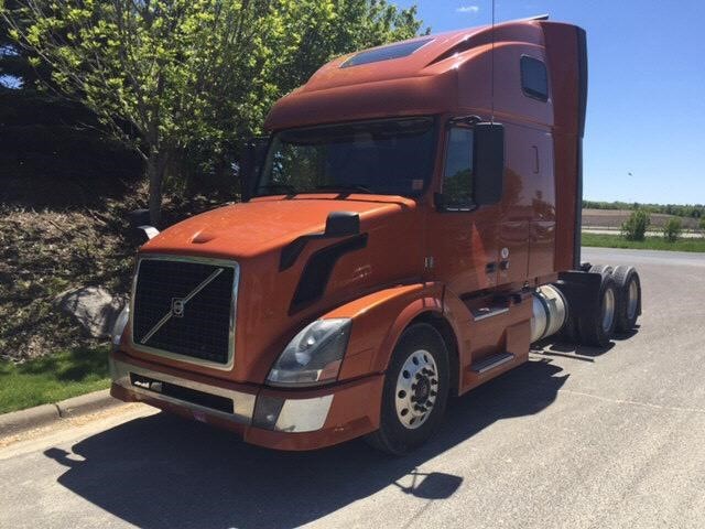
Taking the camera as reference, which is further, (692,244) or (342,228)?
(692,244)

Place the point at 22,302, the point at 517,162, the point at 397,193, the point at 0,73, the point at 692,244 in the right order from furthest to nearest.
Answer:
the point at 692,244 > the point at 0,73 > the point at 22,302 > the point at 517,162 > the point at 397,193

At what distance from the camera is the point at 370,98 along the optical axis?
501cm

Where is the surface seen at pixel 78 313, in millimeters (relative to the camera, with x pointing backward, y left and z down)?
(-7371, 3258, 583)

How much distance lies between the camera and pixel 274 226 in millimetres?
4312

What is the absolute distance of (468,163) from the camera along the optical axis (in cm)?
505

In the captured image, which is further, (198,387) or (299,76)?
(299,76)

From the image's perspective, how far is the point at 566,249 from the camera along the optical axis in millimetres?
6977

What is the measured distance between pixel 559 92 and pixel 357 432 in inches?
176

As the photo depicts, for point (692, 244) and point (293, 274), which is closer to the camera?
point (293, 274)

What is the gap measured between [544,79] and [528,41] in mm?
441

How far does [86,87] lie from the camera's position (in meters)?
8.09

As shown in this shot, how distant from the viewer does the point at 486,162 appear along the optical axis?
472cm

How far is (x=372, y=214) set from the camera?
4.40 m

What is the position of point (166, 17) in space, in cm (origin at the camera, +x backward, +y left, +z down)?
(-834, 250, -333)

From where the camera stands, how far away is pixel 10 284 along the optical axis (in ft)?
25.9

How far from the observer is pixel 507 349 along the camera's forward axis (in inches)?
223

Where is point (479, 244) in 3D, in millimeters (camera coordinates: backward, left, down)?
(-5312, -1091, -175)

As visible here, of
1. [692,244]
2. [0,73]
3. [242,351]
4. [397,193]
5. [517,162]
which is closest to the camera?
[242,351]

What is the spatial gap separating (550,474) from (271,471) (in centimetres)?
192

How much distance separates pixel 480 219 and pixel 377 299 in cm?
159

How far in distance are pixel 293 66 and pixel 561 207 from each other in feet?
21.6

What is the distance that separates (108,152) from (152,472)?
27.6ft
